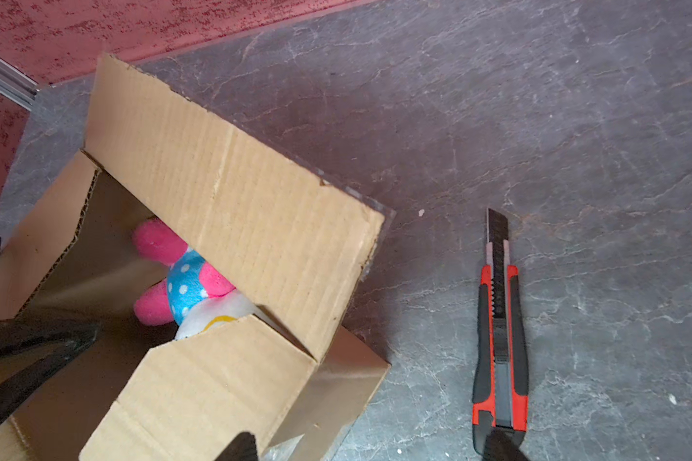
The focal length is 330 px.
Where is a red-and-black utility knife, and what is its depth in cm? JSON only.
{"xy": [499, 391], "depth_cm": 25.5}
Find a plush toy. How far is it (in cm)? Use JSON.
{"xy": [196, 300], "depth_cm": 25.9}
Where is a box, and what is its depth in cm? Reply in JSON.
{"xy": [112, 440], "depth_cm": 15.1}
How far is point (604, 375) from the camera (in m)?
0.251
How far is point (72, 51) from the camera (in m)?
0.539
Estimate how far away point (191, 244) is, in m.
0.177
